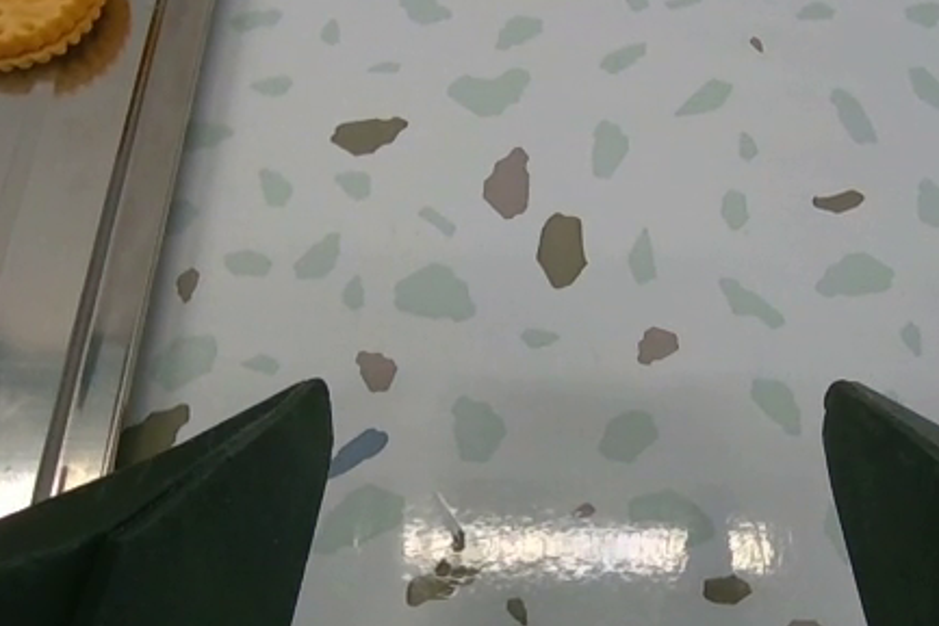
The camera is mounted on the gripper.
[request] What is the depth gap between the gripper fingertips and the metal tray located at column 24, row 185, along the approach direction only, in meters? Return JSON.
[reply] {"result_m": 0.075}
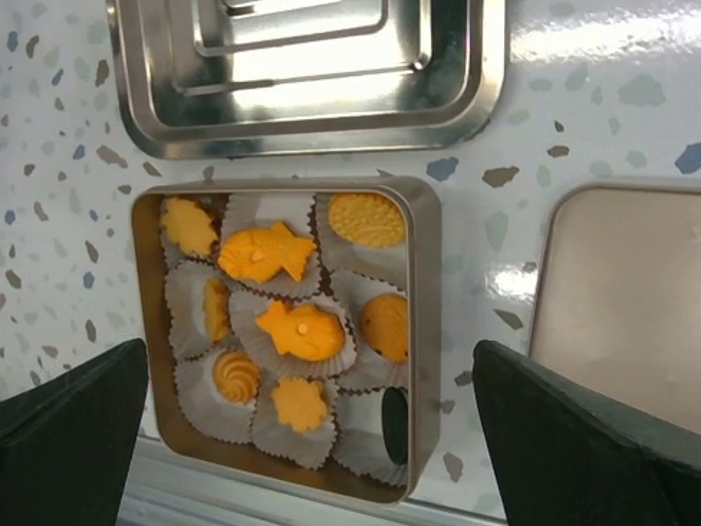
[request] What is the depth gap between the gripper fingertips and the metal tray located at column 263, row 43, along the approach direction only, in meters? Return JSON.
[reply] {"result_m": 0.257}
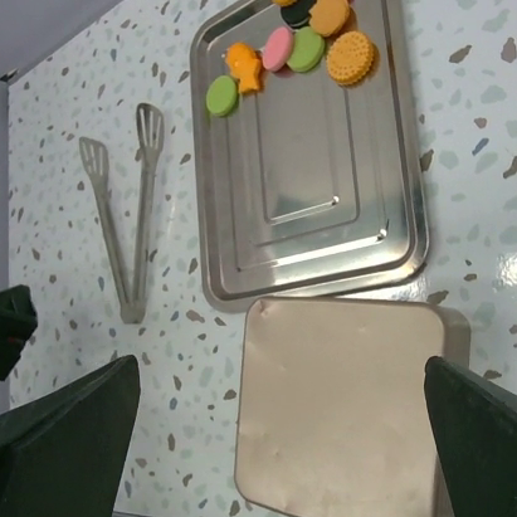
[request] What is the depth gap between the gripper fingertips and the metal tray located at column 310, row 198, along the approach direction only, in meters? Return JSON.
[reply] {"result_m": 0.321}
